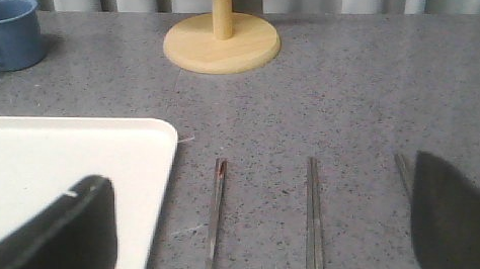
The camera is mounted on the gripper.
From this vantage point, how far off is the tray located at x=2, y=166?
448 mm

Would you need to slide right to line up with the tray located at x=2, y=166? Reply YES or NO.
NO

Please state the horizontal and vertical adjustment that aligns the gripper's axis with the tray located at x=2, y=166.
232 mm left, then 166 mm down

